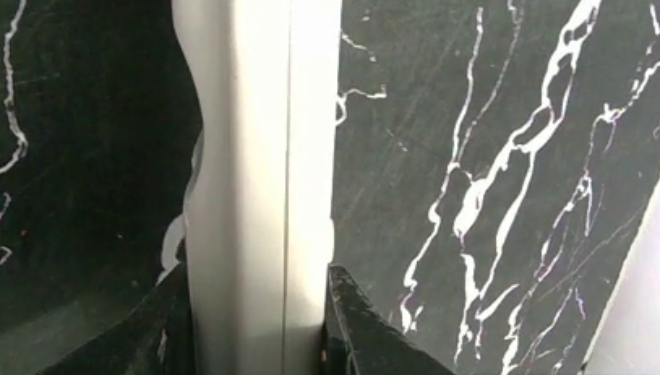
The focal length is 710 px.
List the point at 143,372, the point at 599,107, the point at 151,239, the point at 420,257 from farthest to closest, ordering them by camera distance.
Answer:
the point at 599,107 > the point at 420,257 > the point at 151,239 > the point at 143,372

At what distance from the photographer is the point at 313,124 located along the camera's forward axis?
94 millimetres

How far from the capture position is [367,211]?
0.197 metres

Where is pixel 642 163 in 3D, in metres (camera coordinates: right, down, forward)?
(0.135, -0.011, 0.311)

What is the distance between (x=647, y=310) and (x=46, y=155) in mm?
394

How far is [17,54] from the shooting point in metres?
0.114

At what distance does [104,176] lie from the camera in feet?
0.446

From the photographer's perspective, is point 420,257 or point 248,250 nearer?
point 248,250

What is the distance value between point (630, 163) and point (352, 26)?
0.613ft

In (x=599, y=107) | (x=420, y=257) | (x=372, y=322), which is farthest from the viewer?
(x=599, y=107)

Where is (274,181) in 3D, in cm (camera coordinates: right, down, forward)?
(-0.8, -0.1, 9.6)

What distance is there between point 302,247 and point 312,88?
2.3 centimetres

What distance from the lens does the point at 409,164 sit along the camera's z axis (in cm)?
20.0

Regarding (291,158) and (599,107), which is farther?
(599,107)

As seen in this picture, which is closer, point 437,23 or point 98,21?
point 98,21

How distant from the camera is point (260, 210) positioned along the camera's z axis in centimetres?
9.7

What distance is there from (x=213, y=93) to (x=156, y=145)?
53mm

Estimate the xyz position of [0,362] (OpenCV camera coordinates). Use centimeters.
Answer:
(-6.8, 3.6, 14.0)

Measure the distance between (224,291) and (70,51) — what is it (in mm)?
51

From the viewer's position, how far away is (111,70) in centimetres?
12.7

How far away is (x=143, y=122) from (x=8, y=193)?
0.028m

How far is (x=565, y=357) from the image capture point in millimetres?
368

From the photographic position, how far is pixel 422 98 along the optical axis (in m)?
0.190
